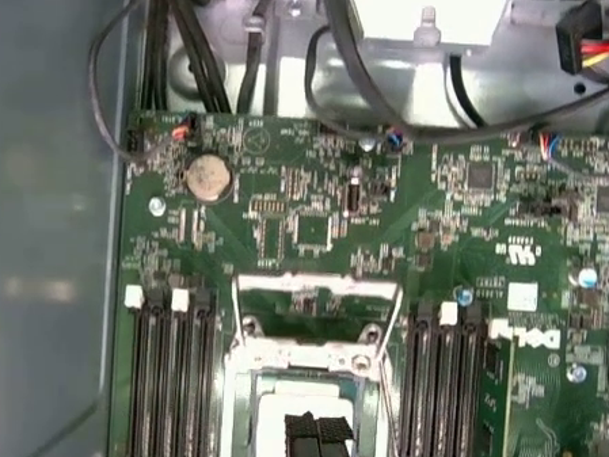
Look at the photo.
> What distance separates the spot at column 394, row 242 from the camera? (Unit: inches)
9.7 inches
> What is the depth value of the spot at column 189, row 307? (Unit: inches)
9.3 inches
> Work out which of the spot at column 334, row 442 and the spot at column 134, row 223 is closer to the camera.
the spot at column 334, row 442
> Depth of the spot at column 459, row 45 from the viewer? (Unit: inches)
6.6 inches
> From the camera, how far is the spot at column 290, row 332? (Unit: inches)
9.7 inches
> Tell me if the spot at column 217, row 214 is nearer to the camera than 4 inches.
no
